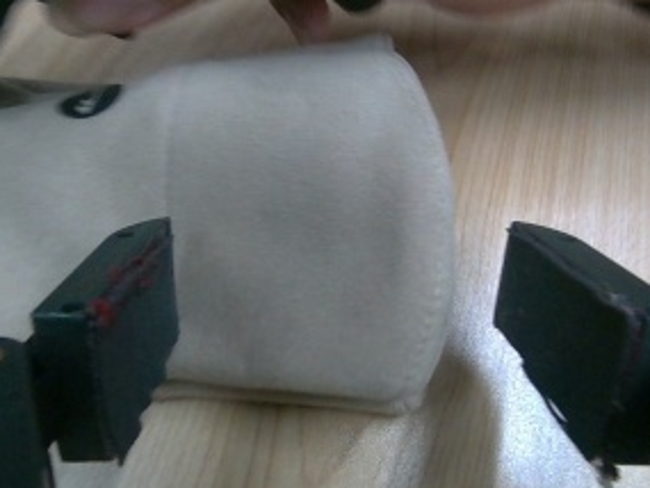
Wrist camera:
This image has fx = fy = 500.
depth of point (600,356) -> 72 millimeters
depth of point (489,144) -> 141 millimeters
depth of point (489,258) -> 125 millimeters
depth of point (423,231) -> 109 millimeters
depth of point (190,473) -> 102 millimeters
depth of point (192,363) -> 105 millimeters
